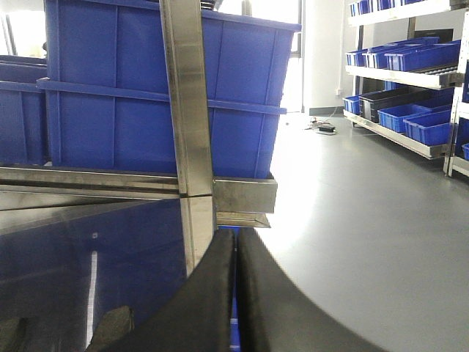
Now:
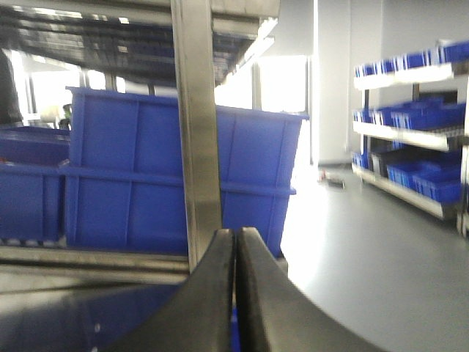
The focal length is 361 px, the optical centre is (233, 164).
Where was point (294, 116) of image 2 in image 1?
[285, 25]
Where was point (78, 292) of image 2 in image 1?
[68, 209]
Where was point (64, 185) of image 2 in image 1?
[44, 103]
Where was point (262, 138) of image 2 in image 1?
[252, 50]
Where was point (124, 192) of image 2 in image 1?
[108, 109]
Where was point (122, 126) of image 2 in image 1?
[100, 36]
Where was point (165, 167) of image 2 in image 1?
[150, 82]
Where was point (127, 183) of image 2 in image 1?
[110, 100]
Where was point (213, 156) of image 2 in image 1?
[200, 64]
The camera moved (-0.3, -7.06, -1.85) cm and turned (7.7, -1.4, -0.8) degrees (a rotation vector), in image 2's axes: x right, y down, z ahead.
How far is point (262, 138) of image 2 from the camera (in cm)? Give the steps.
In image 1: (252, 50)
Lens distortion: small
Without the rotation = (252, 50) rotated by (-7.7, 1.4, 0.8) degrees = (261, 102)
Shift in y = 102 - 138 = -36 px
Pixels from centre = 102 - 164 = -62 px
Depth = (focal length * move down - pixels from centre * move ahead) / shift = (361 * (-7.06) - (-62) * (-1.85)) / (-36) = (-2548.66 - 114.7) / (-36) = -2663.36 / (-36) = 74.0 cm
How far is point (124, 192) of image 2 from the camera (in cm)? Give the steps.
In image 1: (108, 109)
Lens distortion: small
Without the rotation = (108, 109) rotated by (-7.7, 1.4, 0.8) degrees = (120, 157)
Shift in y = 157 - 192 = -35 px
Pixels from centre = 157 - 164 = -7 px
Depth = (focal length * move down - pixels from centre * move ahead) / shift = (361 * (-7.06) - (-7) * (-1.85)) / (-35) = (-2548.66 - 12.95) / (-35) = -2561.61 / (-35) = 73.2 cm
